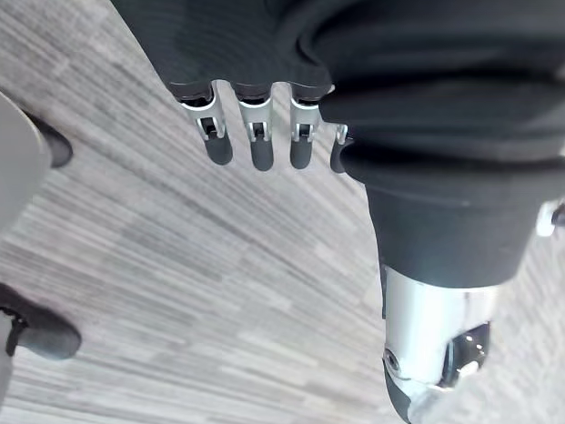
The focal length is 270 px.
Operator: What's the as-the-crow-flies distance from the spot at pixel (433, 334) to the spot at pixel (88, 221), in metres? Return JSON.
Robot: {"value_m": 0.584}
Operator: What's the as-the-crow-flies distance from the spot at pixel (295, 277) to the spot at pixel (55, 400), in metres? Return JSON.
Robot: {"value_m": 0.589}
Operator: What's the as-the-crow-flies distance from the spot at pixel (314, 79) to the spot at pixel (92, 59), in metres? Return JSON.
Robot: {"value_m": 0.533}
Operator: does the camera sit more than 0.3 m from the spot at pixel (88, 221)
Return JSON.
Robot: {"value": true}
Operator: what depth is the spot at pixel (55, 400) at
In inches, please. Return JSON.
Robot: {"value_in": 22.3}
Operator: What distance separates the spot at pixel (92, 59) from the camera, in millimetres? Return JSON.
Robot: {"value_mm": 464}
